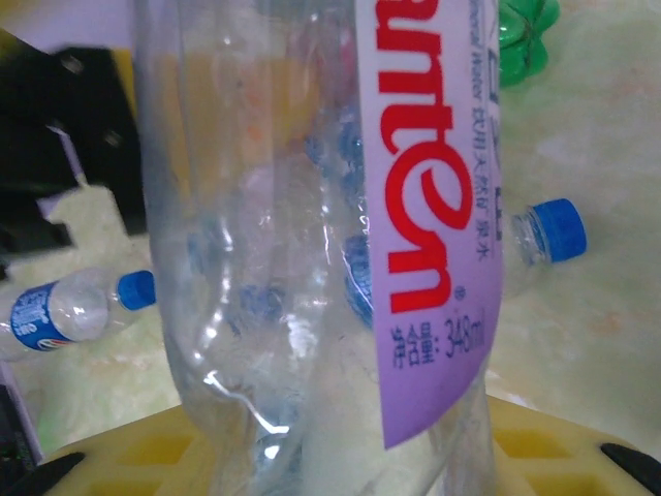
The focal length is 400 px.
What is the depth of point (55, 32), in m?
0.481
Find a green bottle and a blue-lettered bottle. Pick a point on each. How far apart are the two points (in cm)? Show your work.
Green bottle: at (527, 20), depth ≈ 22.1 cm
Blue-lettered bottle: at (95, 302), depth ≈ 33.1 cm
Difference across the image ≈ 35.0 cm
Depth difference = 33.1 - 22.1 = 11.0 cm
Straight-line distance = √(difference across the image² + depth difference²) = √(35.0² + 11.0²) = 36.7 cm
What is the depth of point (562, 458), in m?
0.060
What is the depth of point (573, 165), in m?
0.231
